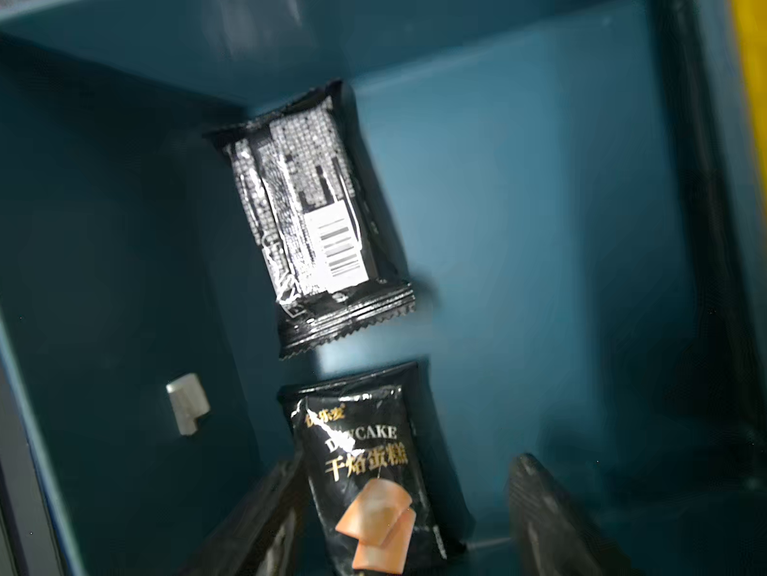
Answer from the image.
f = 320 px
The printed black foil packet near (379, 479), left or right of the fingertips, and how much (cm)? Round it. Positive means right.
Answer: -1
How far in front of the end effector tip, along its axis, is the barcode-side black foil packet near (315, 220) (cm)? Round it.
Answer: 5
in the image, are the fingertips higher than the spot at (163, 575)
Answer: yep
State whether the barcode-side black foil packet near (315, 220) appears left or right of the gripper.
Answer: left
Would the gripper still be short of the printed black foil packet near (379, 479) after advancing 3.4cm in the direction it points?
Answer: nope
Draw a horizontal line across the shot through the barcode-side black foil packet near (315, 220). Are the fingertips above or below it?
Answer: below
